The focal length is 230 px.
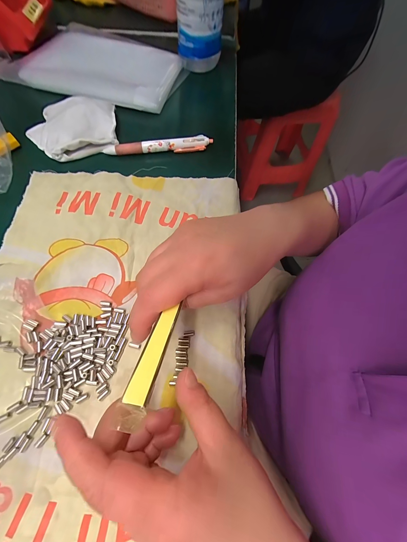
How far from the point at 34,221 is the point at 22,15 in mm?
369

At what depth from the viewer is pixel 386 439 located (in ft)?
0.504

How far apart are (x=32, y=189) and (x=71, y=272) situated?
128 millimetres

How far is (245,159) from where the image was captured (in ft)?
3.476

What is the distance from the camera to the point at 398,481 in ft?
0.465

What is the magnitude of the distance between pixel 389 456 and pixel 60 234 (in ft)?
1.129

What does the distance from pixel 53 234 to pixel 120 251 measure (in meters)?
0.080

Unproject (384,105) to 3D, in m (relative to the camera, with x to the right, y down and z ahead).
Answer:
(0.827, -0.758, 1.074)

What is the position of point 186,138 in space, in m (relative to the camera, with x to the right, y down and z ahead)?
(-0.023, -0.173, 0.301)

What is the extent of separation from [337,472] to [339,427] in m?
0.029

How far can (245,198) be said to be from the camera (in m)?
1.251

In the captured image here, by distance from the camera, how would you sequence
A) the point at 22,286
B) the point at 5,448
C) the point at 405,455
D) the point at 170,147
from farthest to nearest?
the point at 170,147
the point at 22,286
the point at 5,448
the point at 405,455

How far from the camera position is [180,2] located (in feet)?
1.072

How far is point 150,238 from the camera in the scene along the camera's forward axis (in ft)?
0.828

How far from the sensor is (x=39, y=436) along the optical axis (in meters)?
0.176

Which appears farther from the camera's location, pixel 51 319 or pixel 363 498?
pixel 51 319

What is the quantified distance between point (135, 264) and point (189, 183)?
0.126 meters

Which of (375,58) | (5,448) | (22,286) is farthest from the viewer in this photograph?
(375,58)

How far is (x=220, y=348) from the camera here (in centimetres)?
21.1

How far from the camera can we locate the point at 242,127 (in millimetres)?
888

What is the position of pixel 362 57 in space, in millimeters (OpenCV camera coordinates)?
(517, -695, 764)

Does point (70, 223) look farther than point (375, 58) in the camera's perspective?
No
